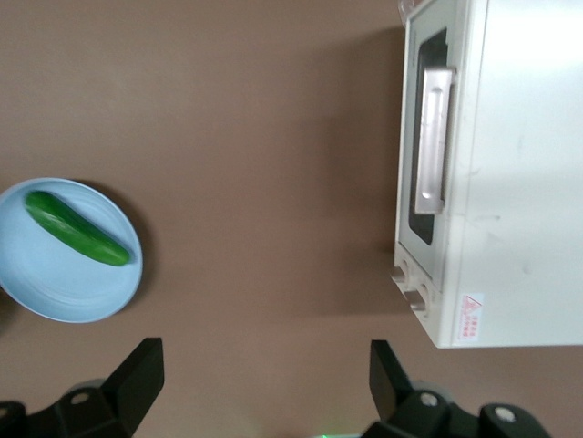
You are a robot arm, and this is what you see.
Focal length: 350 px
[INFO] oven door visible: yes
[INFO] nearest pick (the spot at pixel (109, 42), the spot at pixel (474, 163)): the spot at pixel (474, 163)
[INFO] depth to the spot at pixel (135, 46): 47.3cm
